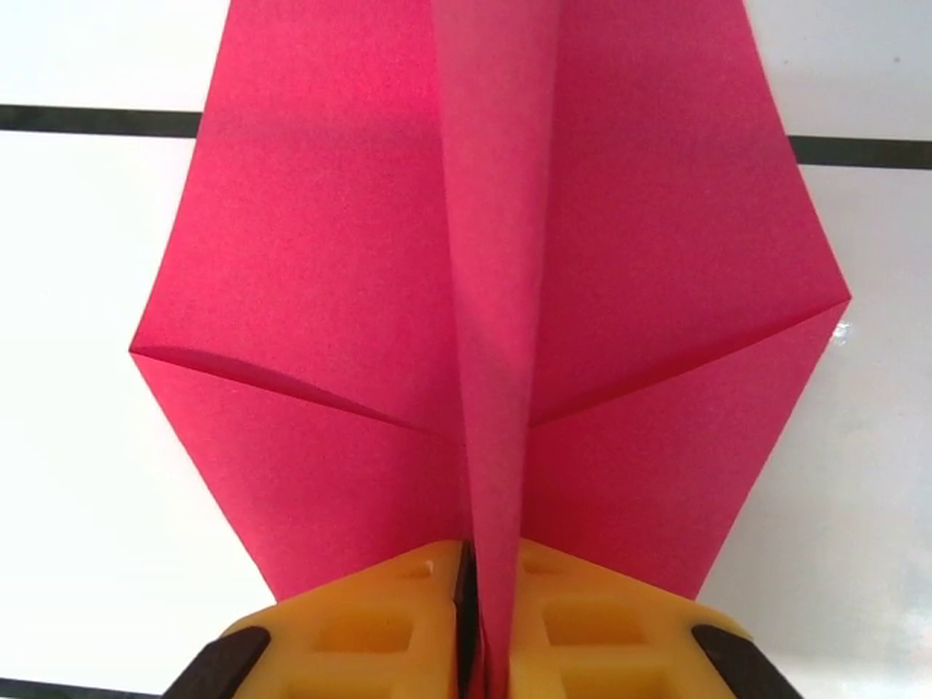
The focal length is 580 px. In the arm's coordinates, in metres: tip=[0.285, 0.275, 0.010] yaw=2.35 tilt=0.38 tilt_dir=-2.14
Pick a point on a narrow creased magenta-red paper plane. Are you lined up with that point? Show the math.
Narrow creased magenta-red paper plane: pixel (500, 283)
Spot straight below the gripper: (479, 563)
Error right in the picture ≈ 0.005 m
Error up in the picture ≈ 0.046 m
Picture right, in the arm's axes = (cos(yaw), sin(yaw)) = (cos(2.35), sin(2.35)) = (-0.703, 0.711)
Picture up, in the arm's axes = (-sin(yaw), cos(yaw)) = (-0.711, -0.703)
Move = error right × picture right + error up × picture up = 0.005 × (-0.703, 0.711) + 0.046 × (-0.711, -0.703) = (-0.036, -0.029) m
New position = tip + move = (0.285, 0.275) + (-0.036, -0.029) = (0.249, 0.246) m
Length of the move = √((-0.036)² + (-0.029)²) = 0.046 m
Lined up (within 0.02 m)? 0.046 ≥ 0.02, so no
